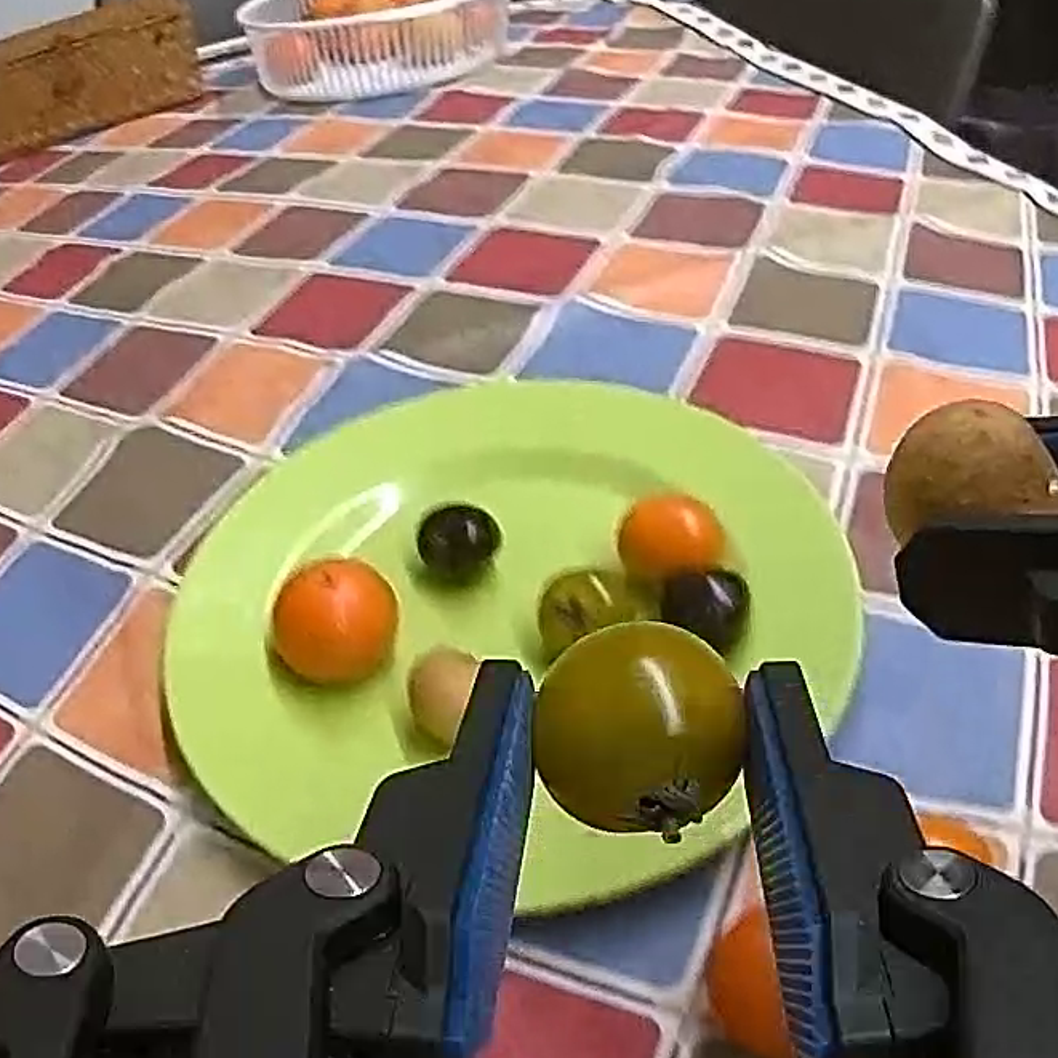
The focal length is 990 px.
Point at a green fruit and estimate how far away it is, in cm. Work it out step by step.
Pixel: (644, 713)
Endpoints: (623, 831), (658, 623)
Size in pixels = sqrt((658 - 623)**2 + (831 - 623)**2) = 211 px
Physical size ~ 2.7 cm
Depth = focal length * physical size / size in pixels = 990 * 2.7 / 211 = 12.7 cm
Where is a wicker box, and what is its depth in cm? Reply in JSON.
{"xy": [119, 63], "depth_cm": 77.2}
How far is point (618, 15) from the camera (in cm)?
97.7
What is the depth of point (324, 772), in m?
0.259
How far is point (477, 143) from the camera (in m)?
0.673
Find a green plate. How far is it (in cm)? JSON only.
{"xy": [288, 756], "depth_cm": 26.2}
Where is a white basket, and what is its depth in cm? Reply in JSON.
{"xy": [429, 42], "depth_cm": 80.0}
